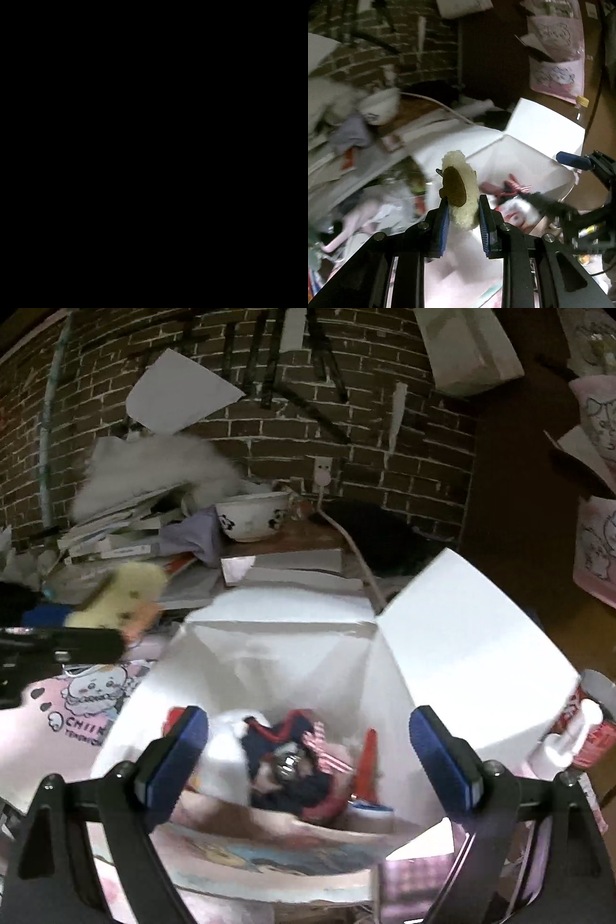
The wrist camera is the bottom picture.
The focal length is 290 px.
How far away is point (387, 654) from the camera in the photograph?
0.180 m

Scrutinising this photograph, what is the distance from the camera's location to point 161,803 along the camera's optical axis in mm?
65

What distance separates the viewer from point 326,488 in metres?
0.620

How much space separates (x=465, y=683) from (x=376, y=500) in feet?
1.999

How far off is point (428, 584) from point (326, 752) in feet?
0.410

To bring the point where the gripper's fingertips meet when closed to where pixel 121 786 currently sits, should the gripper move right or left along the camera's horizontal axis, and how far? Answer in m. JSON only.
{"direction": "left", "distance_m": 0.054}

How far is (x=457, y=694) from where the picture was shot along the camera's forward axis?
0.117 meters

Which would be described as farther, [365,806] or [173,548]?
[173,548]

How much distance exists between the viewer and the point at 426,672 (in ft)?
0.464

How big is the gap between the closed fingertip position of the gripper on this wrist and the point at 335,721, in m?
0.147

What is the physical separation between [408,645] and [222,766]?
12.1cm

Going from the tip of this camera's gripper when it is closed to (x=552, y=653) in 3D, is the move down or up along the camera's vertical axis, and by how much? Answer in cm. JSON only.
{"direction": "up", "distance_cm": 2.9}

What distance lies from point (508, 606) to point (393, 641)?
3.10 inches

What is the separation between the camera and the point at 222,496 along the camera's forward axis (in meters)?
0.470

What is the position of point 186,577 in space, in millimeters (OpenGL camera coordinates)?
(-183, 59, -408)

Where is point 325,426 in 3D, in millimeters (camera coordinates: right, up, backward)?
(39, 430, -556)

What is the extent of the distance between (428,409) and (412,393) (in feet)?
0.172

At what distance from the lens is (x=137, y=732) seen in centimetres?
14.0

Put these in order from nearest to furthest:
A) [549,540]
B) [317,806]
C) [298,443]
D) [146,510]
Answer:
[317,806] → [549,540] → [146,510] → [298,443]

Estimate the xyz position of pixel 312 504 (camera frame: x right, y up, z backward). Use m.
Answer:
(0.010, 0.258, -0.634)

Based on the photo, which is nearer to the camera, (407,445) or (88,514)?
(88,514)

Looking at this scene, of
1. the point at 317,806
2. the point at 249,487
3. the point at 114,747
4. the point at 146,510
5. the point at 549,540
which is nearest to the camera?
the point at 114,747

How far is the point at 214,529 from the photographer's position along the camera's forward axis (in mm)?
404

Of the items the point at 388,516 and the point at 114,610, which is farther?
the point at 388,516

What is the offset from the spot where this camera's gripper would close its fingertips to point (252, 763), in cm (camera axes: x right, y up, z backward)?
(-3.5, -4.5, -2.7)

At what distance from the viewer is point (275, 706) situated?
0.832 feet

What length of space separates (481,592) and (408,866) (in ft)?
0.717
